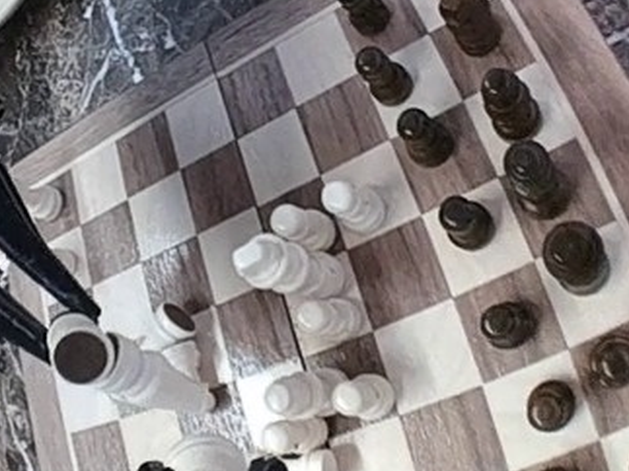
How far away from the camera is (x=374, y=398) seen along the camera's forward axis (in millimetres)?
212

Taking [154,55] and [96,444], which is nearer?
[96,444]

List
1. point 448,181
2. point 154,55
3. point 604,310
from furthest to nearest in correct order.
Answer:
1. point 154,55
2. point 448,181
3. point 604,310

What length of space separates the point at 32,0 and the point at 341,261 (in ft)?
0.949

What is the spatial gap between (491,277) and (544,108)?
5.9 centimetres

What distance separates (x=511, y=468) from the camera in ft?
0.661

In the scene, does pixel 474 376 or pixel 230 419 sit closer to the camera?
pixel 474 376

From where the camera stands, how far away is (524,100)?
0.633 feet

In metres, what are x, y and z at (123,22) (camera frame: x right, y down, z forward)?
(-0.104, -0.117, 0.344)

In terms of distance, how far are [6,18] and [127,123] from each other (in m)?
0.177

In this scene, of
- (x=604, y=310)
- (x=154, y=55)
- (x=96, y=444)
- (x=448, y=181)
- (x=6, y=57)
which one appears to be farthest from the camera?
(x=6, y=57)

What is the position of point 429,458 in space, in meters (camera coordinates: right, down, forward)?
(0.039, 0.074, 0.214)

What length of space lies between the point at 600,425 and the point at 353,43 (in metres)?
0.164

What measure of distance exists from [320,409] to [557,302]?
85 millimetres

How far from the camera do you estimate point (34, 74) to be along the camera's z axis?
36.8 cm

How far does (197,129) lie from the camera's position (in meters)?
0.277

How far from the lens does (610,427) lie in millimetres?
191

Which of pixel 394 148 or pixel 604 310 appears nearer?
pixel 604 310

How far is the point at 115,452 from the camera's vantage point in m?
0.265

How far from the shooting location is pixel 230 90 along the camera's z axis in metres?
0.273

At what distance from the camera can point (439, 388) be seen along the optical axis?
0.217 m

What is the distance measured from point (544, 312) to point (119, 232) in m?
0.180

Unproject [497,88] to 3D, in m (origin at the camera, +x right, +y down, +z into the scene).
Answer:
(0.053, -0.040, 0.183)
